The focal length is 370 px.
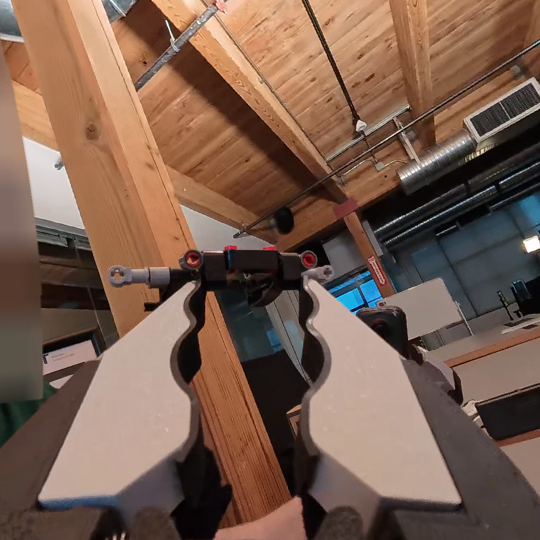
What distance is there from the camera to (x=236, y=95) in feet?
11.41

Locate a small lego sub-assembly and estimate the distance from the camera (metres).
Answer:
(242, 262), 0.141 metres

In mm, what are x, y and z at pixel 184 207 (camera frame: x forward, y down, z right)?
(3977, -617, -932)

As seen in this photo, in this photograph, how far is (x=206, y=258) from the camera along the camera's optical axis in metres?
0.14

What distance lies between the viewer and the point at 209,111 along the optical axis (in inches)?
138.70

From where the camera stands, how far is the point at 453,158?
4527 mm

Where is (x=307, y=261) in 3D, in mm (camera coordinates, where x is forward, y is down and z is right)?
(151, -2, 14)

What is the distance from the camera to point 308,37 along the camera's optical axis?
3.31 metres

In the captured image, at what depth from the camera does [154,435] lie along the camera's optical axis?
6.8 centimetres

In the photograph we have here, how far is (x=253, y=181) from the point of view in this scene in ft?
15.80

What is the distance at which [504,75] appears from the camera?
4.63 meters
